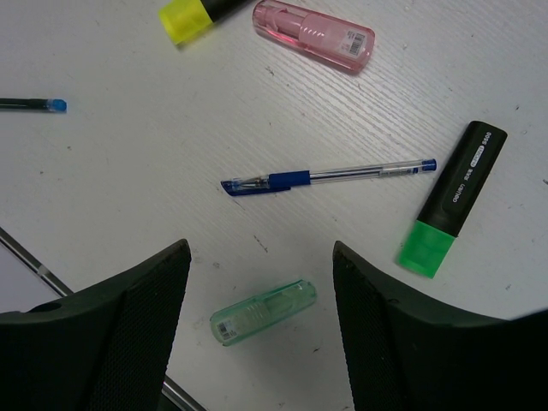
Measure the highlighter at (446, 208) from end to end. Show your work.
True size ~ 10.4 cm
Endpoints: (414, 271), (489, 125)
Size in pixels = sqrt((489 - 414)**2 + (271 - 125)**2) = 164 px
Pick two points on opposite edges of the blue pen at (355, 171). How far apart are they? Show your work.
True size ~ 14.7 cm
Endpoints: (225, 189), (436, 161)
Size in pixels = sqrt((436 - 225)**2 + (189 - 161)**2) = 213 px
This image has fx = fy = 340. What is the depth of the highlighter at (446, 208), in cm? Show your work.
Depth = focal length * true size / size in pixels = 340 * 10.4 / 164 = 21.6 cm
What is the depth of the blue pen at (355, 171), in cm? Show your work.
Depth = focal length * true size / size in pixels = 340 * 14.7 / 213 = 23.5 cm
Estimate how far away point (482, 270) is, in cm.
22.8
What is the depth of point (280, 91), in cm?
23.9
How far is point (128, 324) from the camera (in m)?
0.088
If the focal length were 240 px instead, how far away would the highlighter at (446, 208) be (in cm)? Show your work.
Depth = focal length * true size / size in pixels = 240 * 10.4 / 164 = 15.2 cm
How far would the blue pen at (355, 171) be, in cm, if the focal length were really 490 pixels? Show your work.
Depth = focal length * true size / size in pixels = 490 * 14.7 / 213 = 33.8 cm
